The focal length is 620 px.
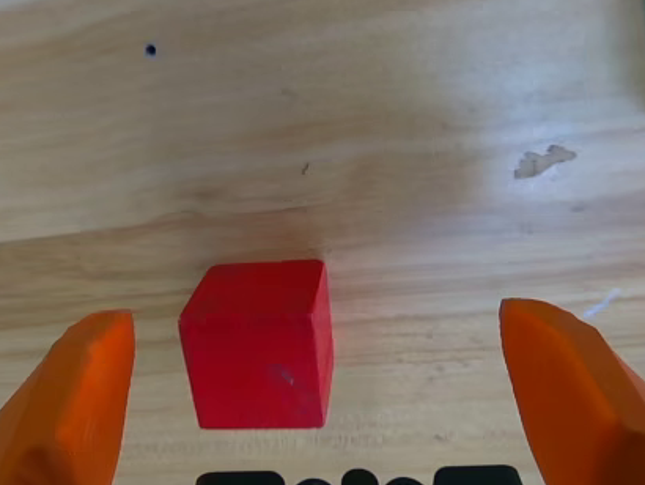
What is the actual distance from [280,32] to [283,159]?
38 millimetres

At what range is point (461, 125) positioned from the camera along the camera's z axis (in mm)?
190

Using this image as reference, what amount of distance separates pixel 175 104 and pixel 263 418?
0.100 m

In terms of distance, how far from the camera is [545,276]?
20.5cm

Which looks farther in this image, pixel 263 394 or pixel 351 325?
pixel 351 325

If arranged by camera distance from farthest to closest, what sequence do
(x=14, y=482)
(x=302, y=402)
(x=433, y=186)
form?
(x=433, y=186), (x=302, y=402), (x=14, y=482)

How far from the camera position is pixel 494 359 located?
21.8 cm

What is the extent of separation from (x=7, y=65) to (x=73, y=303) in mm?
85

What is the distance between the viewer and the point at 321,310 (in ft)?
0.616

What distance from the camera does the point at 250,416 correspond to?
0.179m

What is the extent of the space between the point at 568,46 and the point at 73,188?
15.9 cm

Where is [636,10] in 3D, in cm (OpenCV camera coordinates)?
(8.4, -6.2, 17.6)

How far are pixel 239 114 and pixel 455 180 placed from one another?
70mm

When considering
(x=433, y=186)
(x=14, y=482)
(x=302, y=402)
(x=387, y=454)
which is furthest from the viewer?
(x=387, y=454)

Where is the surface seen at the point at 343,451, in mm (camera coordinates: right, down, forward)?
(8, 82, 238)

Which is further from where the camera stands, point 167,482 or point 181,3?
point 167,482

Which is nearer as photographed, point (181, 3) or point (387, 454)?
point (181, 3)

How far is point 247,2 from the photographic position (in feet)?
0.599

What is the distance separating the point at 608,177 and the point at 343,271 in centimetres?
8.5

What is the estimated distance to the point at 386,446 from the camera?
0.235 meters

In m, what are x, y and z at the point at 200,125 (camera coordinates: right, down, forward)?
(-0.039, -0.037, 0.196)

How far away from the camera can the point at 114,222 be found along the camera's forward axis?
0.211 meters

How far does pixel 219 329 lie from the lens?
6.69 inches
